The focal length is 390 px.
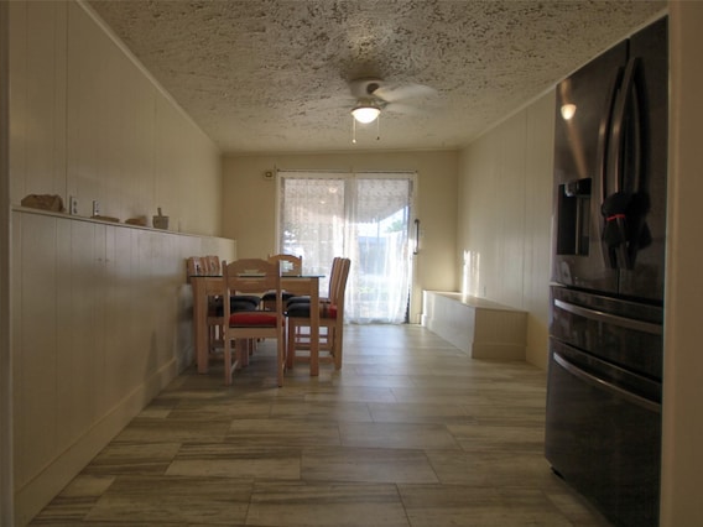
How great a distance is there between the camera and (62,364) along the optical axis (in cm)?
156

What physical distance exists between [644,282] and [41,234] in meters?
2.02

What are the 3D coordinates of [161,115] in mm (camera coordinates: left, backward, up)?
(1527, -3135, 1188)

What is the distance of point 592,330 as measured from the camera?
143cm

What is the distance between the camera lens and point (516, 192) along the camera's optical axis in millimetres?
3803

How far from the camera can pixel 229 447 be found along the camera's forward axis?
1905mm

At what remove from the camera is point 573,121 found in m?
1.57

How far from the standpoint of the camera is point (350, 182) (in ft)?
18.0

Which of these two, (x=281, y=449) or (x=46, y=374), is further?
(x=281, y=449)

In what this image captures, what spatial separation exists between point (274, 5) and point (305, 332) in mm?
3533

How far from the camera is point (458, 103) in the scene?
3.63 meters

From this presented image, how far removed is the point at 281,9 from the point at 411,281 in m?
3.96

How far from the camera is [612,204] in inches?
48.9

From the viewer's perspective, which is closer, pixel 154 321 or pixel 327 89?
pixel 154 321

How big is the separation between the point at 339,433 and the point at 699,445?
166cm

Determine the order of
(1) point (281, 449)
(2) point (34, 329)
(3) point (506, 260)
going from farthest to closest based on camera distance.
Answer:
(3) point (506, 260)
(1) point (281, 449)
(2) point (34, 329)

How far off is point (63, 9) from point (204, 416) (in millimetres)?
2185

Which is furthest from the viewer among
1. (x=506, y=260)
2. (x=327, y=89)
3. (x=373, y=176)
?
(x=373, y=176)

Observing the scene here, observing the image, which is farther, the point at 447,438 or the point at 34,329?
the point at 447,438

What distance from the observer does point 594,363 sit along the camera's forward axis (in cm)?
141

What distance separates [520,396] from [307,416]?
148 cm

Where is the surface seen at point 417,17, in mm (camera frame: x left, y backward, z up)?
(-378, -2248, 1405)

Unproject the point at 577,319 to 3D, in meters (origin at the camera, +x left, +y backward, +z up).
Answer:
(-0.87, -1.51, -0.22)
